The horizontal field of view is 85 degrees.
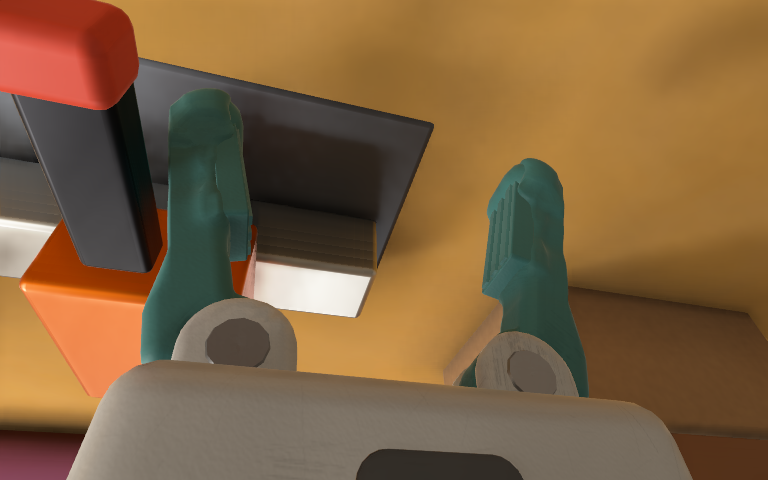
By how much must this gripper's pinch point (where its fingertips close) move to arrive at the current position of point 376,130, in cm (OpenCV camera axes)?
(-0.1, -1.6, 3.4)

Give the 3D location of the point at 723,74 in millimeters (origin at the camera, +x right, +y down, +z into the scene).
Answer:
(115, -56, 143)

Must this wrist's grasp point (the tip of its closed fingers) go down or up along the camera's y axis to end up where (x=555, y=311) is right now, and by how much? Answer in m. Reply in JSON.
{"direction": "down", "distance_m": 0.039}

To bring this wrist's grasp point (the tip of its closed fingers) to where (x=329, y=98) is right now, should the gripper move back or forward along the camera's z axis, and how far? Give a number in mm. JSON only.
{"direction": "forward", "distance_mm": 26}

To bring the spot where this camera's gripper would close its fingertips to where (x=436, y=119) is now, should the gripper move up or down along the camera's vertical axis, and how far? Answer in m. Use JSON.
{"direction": "up", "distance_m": 0.020}

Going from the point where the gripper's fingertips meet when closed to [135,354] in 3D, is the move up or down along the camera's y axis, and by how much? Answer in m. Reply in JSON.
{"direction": "down", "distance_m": 0.061}

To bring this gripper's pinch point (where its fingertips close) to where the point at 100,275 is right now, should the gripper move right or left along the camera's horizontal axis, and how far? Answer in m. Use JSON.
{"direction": "left", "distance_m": 0.076}

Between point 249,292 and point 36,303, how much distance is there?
0.058 metres

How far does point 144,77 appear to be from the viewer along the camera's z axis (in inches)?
5.44

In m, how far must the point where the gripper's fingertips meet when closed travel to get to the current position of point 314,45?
0.044

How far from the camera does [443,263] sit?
216 millimetres

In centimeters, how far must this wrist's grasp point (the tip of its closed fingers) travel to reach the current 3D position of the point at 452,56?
4.6

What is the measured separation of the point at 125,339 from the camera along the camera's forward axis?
0.424 ft

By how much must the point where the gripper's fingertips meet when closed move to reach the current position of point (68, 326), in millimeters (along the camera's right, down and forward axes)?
(-90, 49, 2)

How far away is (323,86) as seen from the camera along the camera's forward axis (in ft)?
0.469

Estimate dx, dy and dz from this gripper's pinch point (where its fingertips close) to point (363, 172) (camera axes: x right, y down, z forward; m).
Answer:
(-0.006, -0.003, 0.049)

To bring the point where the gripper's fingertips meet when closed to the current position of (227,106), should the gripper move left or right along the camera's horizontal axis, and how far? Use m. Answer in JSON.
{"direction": "left", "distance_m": 0.035}

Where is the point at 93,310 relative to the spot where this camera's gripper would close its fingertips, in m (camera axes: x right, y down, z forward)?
(-0.079, 0.043, -0.003)

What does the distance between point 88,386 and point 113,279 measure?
0.066 m

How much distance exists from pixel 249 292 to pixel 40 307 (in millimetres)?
57
